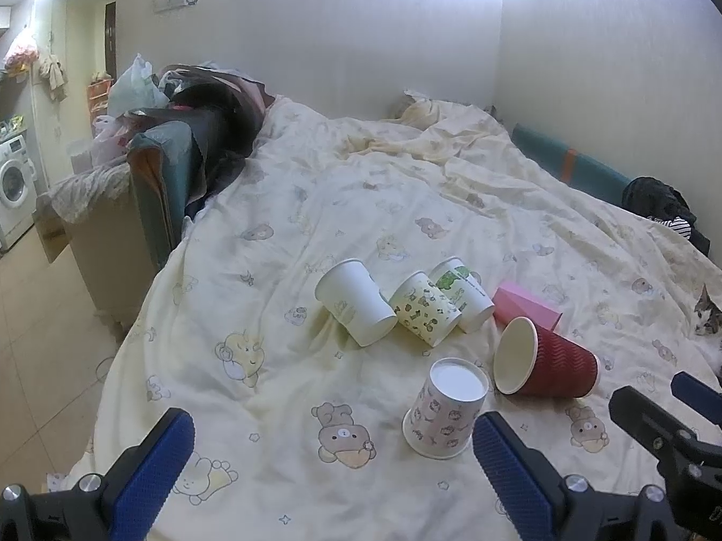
<question>Scanning this photo from top to bottom, which do you reach first, the pink-print cup @ (x=438, y=423) or the green-print cup @ (x=424, y=310)?</question>
<answer>the green-print cup</answer>
<question>A curtain is lowered over the photo from its top edge. Which of the green-print cup @ (x=424, y=310) or the pink-print cup @ (x=438, y=423) gets covered first?</question>
<answer>the green-print cup</answer>
